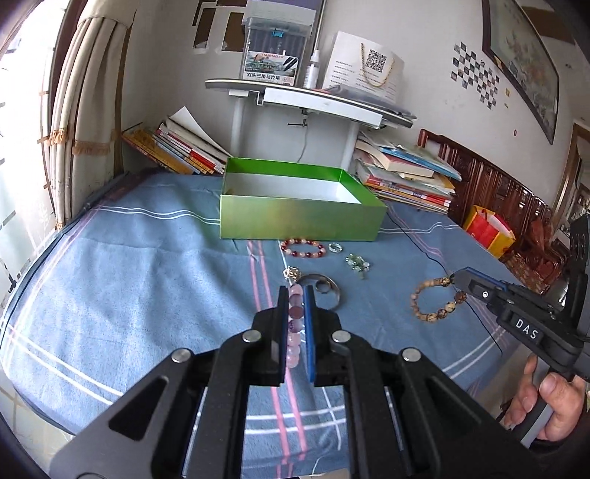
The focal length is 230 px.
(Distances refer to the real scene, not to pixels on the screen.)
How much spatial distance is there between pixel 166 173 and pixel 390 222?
563 mm

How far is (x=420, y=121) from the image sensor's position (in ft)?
2.30

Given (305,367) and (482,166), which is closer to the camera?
(305,367)

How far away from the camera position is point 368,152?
1.913 feet

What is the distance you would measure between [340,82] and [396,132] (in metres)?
0.34

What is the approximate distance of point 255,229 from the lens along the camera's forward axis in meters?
0.34

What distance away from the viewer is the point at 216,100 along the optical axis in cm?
55.1

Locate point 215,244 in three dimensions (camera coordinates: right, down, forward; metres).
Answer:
(-0.114, 0.007, 0.314)

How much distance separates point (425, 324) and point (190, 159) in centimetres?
58.4

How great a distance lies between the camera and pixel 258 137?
0.65 m

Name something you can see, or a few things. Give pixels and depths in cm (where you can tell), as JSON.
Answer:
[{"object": "pink bead bracelet", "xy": [296, 325]}, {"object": "open green box", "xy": [300, 216], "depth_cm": 34.2}]

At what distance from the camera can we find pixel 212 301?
23.5 cm

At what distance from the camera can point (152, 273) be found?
0.24 m

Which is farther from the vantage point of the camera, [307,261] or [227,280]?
[307,261]

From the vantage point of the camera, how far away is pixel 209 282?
252 mm

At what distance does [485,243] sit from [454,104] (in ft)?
2.04

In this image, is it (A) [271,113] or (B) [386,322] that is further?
(A) [271,113]

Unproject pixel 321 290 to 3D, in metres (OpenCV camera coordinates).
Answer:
(0.034, 0.065, 0.283)
